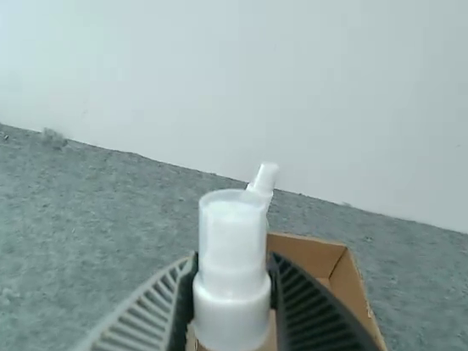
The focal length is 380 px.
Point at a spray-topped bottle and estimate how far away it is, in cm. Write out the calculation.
Location: (232, 284)
Edges: (193, 282), (269, 286)
Size in pixels = √((269 - 193)² + (286 - 282)²) = 76 px
Real size ≈ 2.3 cm
Depth = focal length · real size / size in pixels = 380 · 2.3 / 76 = 11.5 cm
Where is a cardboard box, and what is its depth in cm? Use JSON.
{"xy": [326, 260], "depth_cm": 40.9}
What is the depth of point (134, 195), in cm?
44.8
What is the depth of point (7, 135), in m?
0.470
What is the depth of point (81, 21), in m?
0.410
